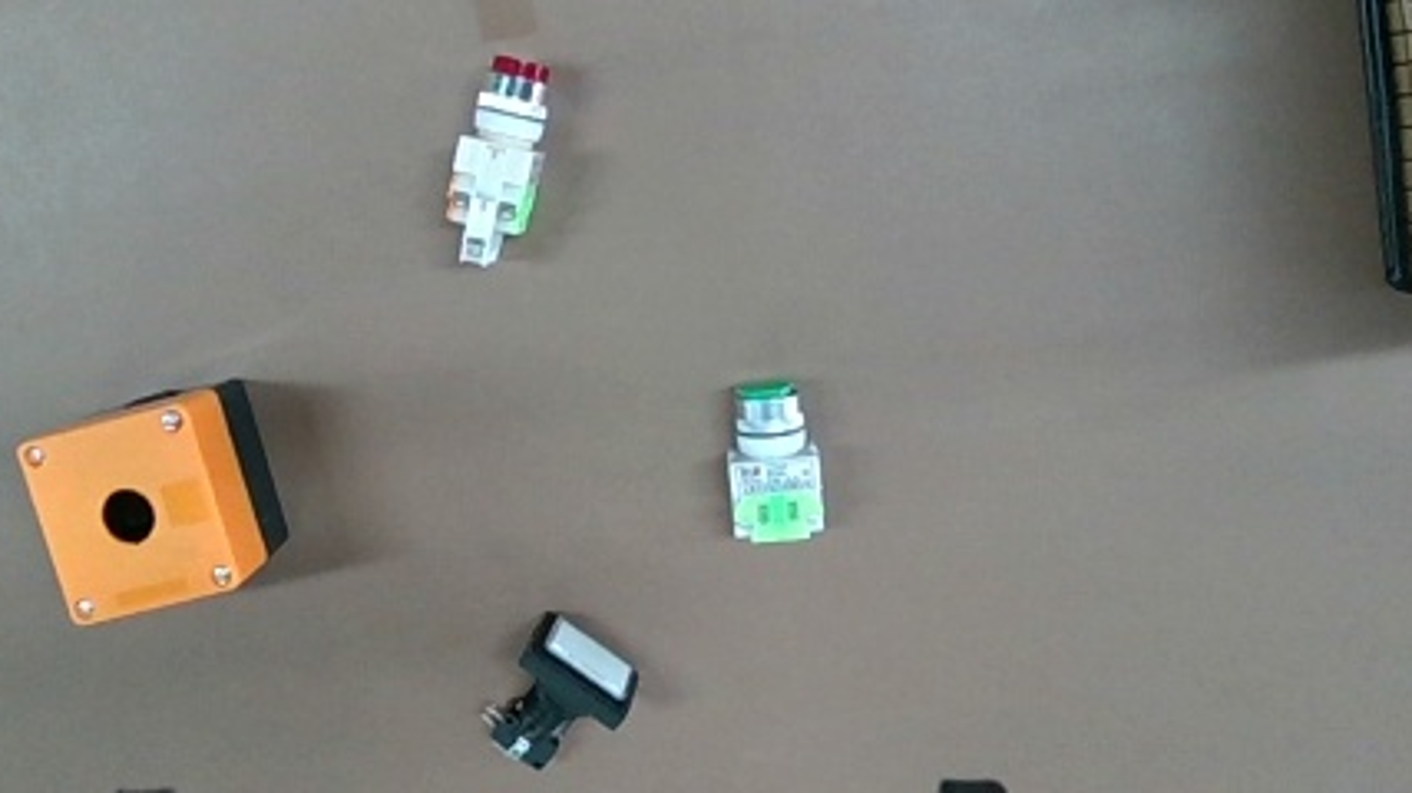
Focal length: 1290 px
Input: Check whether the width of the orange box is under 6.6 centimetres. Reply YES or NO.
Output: NO
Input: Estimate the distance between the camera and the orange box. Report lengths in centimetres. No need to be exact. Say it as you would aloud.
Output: forty-nine centimetres
